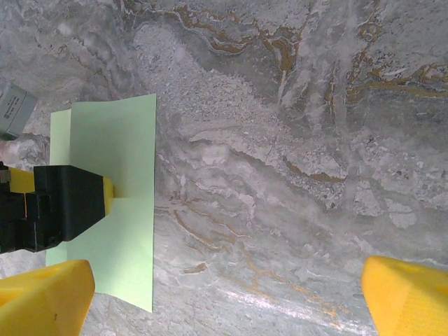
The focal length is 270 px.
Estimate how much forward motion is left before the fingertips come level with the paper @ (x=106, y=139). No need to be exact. Approximately 8 in
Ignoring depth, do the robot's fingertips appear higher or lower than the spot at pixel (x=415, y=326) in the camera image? Higher
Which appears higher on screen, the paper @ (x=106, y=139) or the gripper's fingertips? The paper @ (x=106, y=139)
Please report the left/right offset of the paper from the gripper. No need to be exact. Left by 5 in
